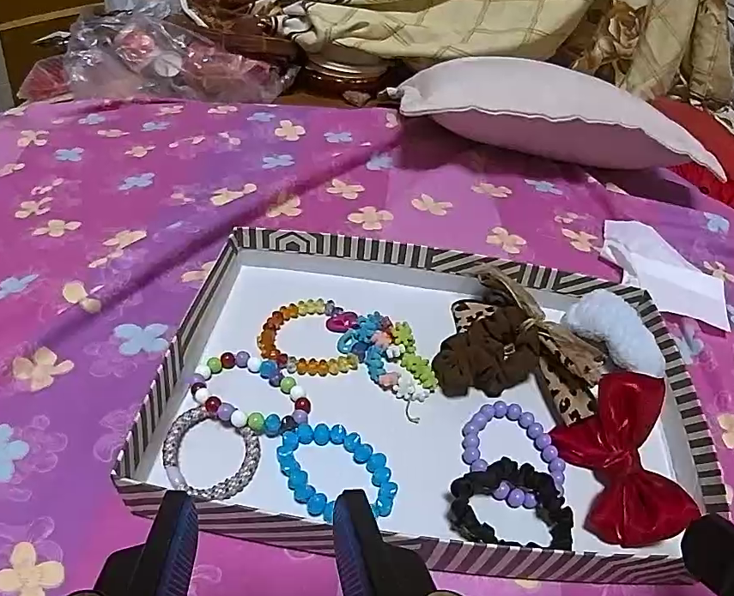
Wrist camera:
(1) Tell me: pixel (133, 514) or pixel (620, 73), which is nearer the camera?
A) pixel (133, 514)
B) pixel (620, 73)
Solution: A
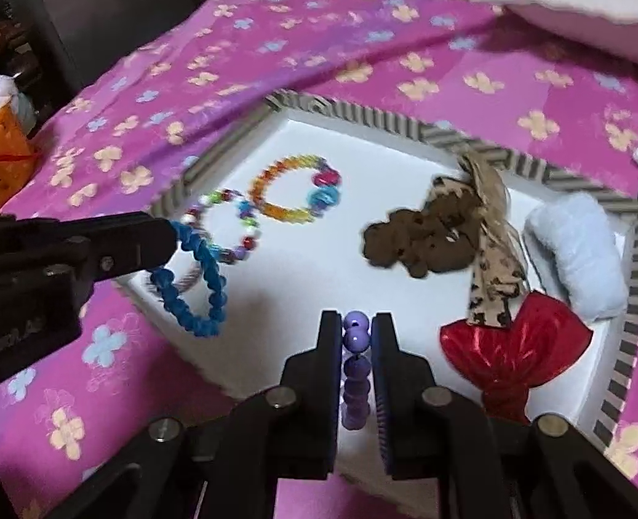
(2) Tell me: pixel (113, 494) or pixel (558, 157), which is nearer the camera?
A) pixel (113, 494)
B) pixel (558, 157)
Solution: A
